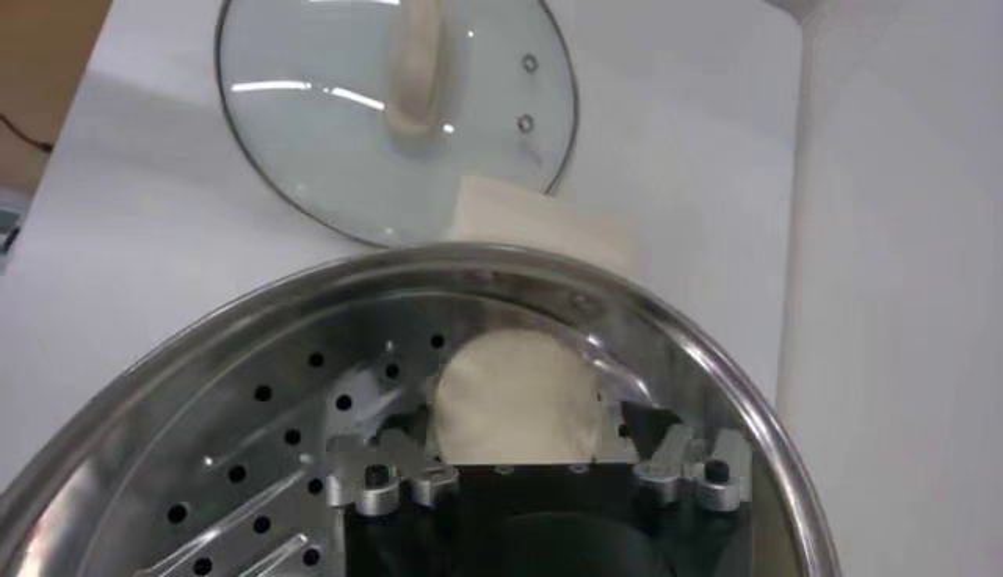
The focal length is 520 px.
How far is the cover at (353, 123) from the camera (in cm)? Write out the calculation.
Real span: about 26.9 cm
Opposite edges: (234, 123), (574, 123)
Span in pixels = 574 - 234 = 340 px
Distance = focal length * real span / span in pixels = 520 * 26.9 / 340 = 41.1 cm
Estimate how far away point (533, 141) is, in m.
0.436
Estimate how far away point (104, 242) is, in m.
0.340
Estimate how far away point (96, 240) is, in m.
0.339
